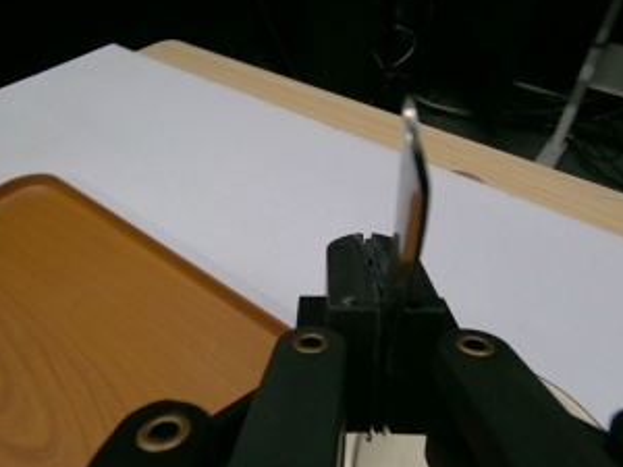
**What's the range from the camera to the tray at (x=7, y=299)? No need to be exact. Spell it out.**
three hundred forty-one millimetres

**What's the range from the camera to point (x=75, y=129)? No need to be exact. Spell it out.**
five hundred eighteen millimetres

**What's the range from the camera to point (x=449, y=138)? No need to be exact. Spell it out.**
five hundred eighteen millimetres

**What's the range from the camera to point (x=607, y=254)? No need to be exact. Spell it out.**
three hundred sixty-four millimetres

**What's the range from the camera to point (x=337, y=221)? No need to be exact. Spell it out.**
four hundred millimetres

**What's the range from the camera to point (x=501, y=277)? No need to be exact. Spell it out.**
three hundred fifty-one millimetres

**Measure the straight-line distance from point (x=19, y=160) to the tray at (x=7, y=299). No need to be exact. Spell it out.**
two hundred two millimetres

